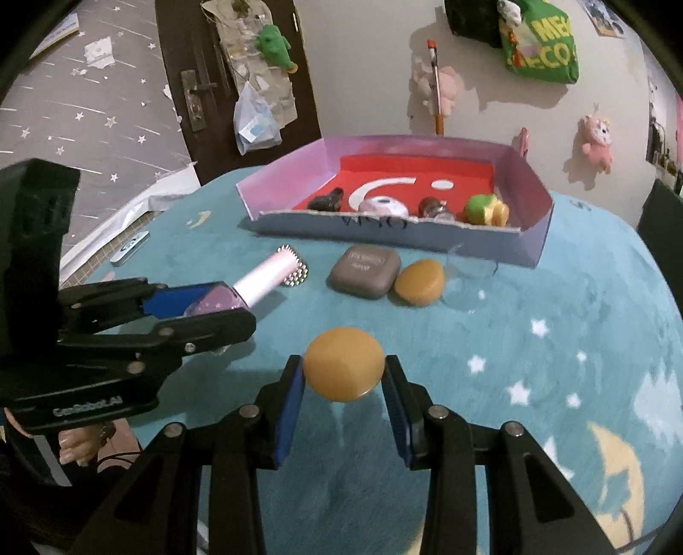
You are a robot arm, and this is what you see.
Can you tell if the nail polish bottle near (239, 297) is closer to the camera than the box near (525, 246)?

yes

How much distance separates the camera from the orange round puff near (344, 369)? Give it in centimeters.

11.2 cm

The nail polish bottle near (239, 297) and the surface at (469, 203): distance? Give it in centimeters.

23.2 cm

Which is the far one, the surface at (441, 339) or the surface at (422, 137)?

the surface at (422, 137)

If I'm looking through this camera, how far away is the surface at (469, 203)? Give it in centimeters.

23.5 cm

